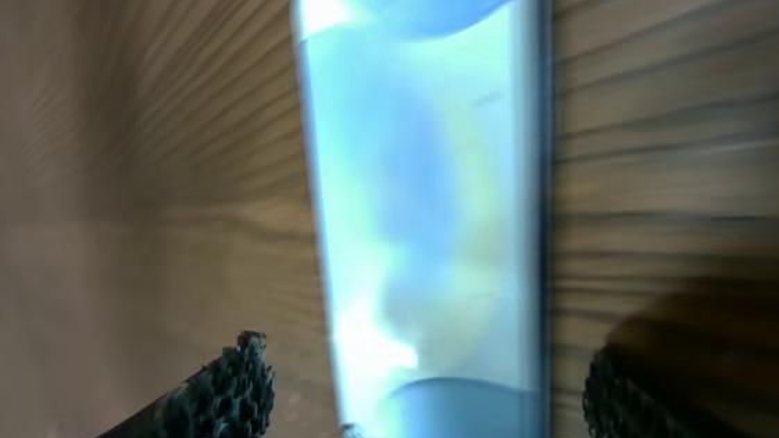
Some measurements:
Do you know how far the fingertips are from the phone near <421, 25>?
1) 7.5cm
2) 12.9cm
1)
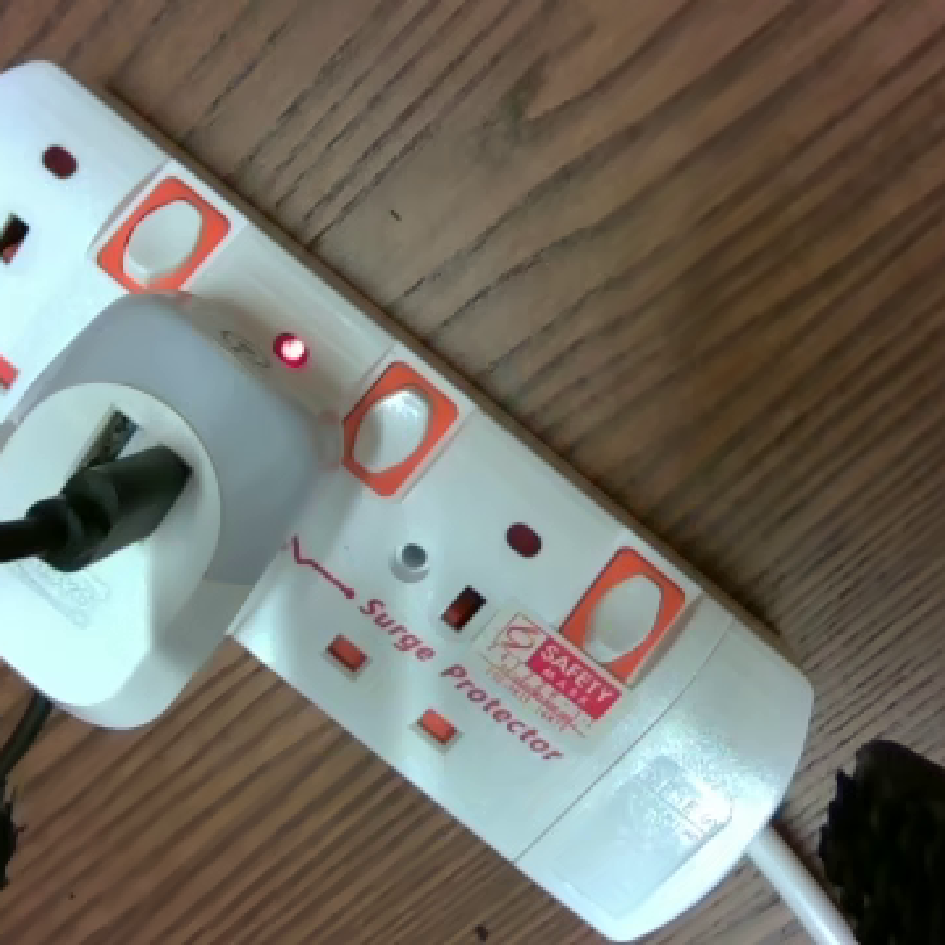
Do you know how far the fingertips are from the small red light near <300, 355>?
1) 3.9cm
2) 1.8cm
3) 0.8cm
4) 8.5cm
4)
